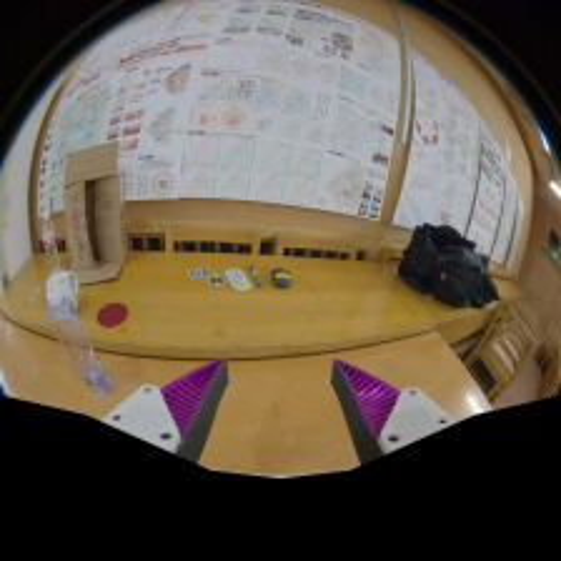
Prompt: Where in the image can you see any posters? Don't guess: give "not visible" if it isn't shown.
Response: (251, 101)

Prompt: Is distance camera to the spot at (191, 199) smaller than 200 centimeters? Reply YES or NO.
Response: YES

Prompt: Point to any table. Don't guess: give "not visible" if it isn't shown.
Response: (251, 314)

